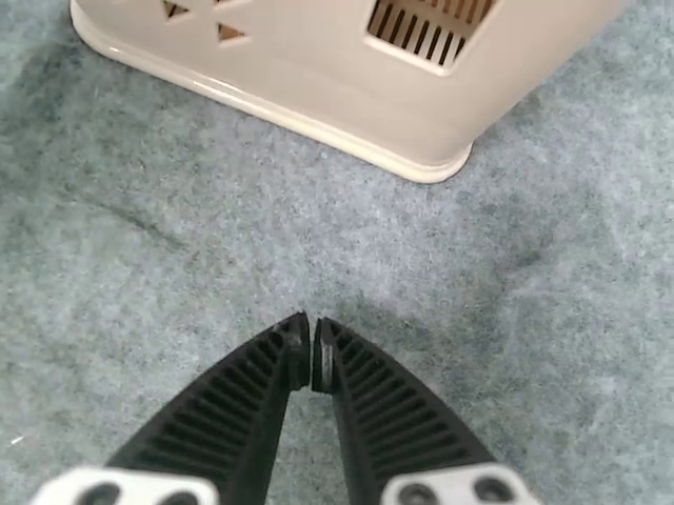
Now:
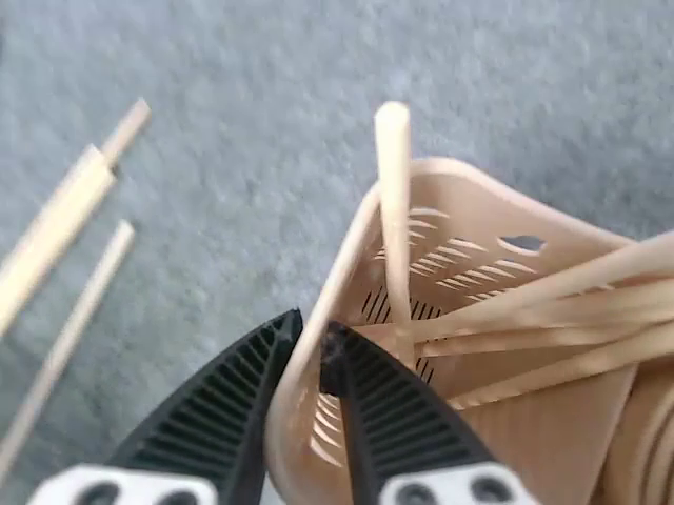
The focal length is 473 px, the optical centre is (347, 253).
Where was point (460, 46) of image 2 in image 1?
out of view
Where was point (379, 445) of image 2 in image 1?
on the gripper
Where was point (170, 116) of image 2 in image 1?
out of view
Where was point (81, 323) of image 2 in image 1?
out of view
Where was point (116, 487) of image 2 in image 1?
on the gripper
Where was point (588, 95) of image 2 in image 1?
out of view
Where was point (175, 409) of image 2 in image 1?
on the gripper
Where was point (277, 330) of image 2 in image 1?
on the gripper
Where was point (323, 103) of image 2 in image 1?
out of view
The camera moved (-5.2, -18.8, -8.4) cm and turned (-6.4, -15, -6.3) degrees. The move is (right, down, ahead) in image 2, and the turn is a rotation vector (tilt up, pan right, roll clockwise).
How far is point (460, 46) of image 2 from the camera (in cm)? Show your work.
Match in image 1: out of view, so can't triangulate
Depth by eye ≈ 27.4 cm
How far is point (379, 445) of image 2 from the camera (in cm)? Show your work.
Match in image 1: it moves with the camera, so can't triangulate
Depth by eye ≈ 8.6 cm
